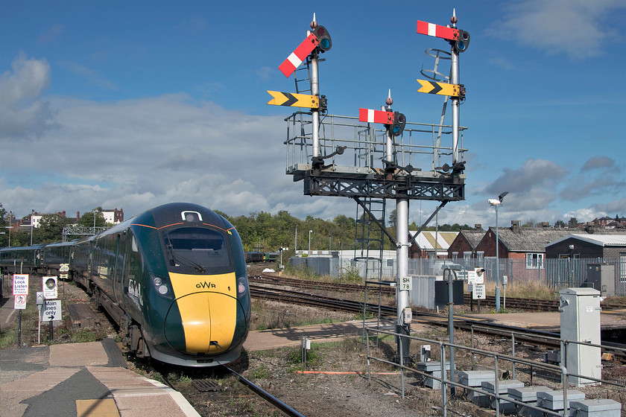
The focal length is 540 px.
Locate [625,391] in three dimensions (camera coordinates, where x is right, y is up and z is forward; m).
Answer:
(5.89, -3.45, 10.24)

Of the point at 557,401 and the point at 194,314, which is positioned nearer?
the point at 557,401

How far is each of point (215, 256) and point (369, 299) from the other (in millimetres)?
19934

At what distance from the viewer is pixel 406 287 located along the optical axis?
476 inches

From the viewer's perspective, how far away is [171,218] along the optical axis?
1146 centimetres

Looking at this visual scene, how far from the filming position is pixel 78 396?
8.50m

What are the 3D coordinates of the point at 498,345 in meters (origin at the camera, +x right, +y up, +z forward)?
(5.27, -3.91, 15.45)

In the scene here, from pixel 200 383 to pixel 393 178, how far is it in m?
6.00

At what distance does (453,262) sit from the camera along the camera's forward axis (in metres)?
37.8

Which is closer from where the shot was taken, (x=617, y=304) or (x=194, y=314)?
(x=194, y=314)

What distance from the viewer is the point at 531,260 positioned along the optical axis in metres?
40.1

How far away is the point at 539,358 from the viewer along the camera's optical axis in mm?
13961

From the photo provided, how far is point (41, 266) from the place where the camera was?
156ft

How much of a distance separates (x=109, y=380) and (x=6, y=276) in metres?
48.6

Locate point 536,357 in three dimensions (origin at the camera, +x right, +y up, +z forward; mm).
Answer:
(5773, -3852, 14008)

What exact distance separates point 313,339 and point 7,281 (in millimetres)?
38692

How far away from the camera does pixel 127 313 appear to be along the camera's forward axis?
12344mm

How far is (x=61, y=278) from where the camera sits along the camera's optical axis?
43250mm

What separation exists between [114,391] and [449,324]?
5947 millimetres

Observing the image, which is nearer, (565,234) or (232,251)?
(232,251)

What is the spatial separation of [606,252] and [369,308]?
22.4 meters

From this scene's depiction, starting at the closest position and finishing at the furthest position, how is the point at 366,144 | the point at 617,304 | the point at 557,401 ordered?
the point at 557,401 → the point at 366,144 → the point at 617,304

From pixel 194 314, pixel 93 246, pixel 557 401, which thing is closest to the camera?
pixel 557 401
